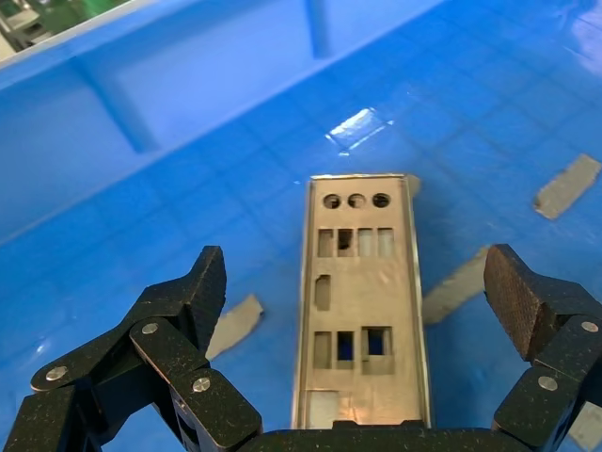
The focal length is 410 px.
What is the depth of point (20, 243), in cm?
20.2
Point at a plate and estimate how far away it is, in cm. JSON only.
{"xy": [359, 311], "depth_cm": 15.4}
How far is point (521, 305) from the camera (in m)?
0.13
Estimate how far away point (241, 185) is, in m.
0.21
